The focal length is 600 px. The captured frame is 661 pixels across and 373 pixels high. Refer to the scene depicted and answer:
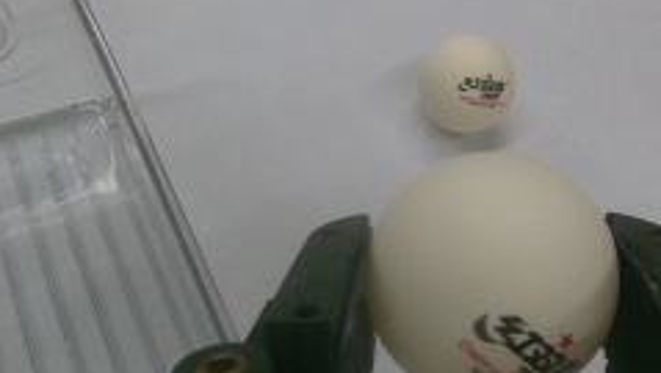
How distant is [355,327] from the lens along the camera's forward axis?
0.265 ft

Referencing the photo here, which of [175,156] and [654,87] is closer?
[175,156]

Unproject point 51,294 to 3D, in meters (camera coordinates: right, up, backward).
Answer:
(-0.088, -0.035, -0.207)

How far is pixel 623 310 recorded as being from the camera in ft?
0.255

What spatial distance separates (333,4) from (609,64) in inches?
5.48

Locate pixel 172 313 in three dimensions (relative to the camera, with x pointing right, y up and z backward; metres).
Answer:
(-0.050, -0.042, -0.204)

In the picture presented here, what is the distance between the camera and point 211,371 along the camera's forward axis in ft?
0.229

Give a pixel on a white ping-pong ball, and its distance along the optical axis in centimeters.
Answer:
[493,277], 6.5 centimeters

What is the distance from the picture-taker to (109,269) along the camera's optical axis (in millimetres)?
213

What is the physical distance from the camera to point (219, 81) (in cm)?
26.6

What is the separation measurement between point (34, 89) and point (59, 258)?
7.8 cm

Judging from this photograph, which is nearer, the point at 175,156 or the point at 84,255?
the point at 84,255

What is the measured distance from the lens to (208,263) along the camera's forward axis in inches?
8.48

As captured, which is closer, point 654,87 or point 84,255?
point 84,255

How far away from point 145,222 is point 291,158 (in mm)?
58

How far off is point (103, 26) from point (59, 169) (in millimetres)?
78

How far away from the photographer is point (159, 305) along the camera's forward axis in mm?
206

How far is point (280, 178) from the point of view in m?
0.238
